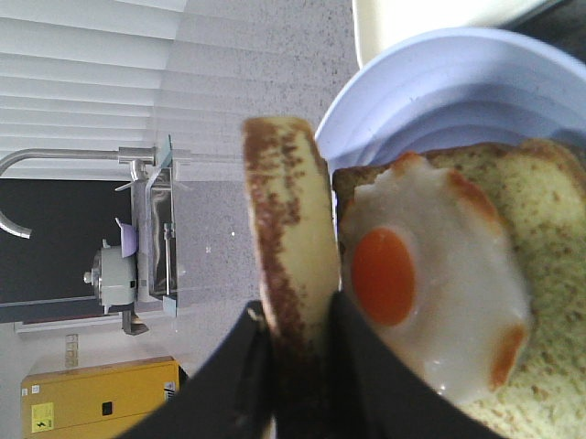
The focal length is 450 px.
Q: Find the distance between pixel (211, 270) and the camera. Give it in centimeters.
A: It's roughly 59.2 cm from the lens.
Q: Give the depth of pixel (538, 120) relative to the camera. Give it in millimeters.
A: The camera is 145 mm from pixel (538, 120).
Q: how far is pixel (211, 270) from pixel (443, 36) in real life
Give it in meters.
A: Somewhere around 0.485 m.
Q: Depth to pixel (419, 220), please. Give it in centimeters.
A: Somewhere near 16.0 cm.
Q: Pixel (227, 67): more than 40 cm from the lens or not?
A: yep
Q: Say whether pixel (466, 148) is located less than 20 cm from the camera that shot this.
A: yep
